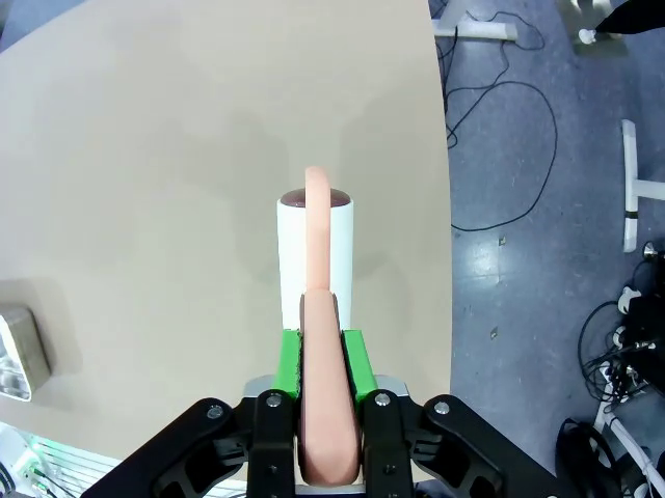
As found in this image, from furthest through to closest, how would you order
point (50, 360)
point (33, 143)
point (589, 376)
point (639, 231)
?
point (589, 376)
point (639, 231)
point (50, 360)
point (33, 143)

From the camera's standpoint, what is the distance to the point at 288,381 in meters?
0.124

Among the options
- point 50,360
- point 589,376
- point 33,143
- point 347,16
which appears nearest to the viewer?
point 347,16

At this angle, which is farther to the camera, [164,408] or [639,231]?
[639,231]

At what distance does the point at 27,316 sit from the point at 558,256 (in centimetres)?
134.9

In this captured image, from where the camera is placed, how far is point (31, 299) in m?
0.378

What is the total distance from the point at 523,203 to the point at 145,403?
111.4 cm

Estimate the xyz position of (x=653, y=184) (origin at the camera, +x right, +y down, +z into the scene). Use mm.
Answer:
(1051, -235, 905)

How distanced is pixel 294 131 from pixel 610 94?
1255mm

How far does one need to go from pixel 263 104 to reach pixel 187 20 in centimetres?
12.4

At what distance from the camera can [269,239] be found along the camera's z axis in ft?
1.097

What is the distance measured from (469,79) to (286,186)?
0.944 metres

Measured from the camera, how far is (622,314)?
3.642ft

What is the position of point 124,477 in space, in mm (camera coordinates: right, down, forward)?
(-53, 57, 74)

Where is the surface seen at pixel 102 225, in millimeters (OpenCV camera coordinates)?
(-244, -32, 347)

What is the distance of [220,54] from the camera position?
0.302m

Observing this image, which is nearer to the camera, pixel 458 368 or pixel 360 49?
pixel 360 49

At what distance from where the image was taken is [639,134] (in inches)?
38.34

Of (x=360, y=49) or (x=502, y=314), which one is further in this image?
(x=502, y=314)

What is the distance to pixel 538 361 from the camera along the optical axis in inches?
46.17

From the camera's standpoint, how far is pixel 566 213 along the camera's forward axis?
1060 millimetres

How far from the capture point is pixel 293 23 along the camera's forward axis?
0.956ft

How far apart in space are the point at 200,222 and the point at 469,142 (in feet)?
3.080
